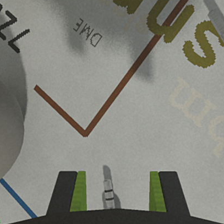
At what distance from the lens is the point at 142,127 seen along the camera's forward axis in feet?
0.56

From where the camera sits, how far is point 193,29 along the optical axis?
0.16 meters

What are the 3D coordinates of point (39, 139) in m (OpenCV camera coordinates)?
(-0.035, 0.013, 0.191)

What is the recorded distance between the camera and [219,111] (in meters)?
0.16

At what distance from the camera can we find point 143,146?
6.66 inches

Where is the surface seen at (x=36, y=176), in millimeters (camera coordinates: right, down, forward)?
(-36, 31, 192)

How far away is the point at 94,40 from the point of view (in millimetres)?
178

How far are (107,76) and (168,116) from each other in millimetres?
33

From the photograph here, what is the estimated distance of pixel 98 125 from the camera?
0.18 m

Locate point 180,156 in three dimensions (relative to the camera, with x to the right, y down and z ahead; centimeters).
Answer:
(2.8, 1.8, 16.3)

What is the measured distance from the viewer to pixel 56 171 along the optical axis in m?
0.19

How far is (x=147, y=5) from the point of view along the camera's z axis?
167mm

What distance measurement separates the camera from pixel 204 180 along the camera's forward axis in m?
0.16
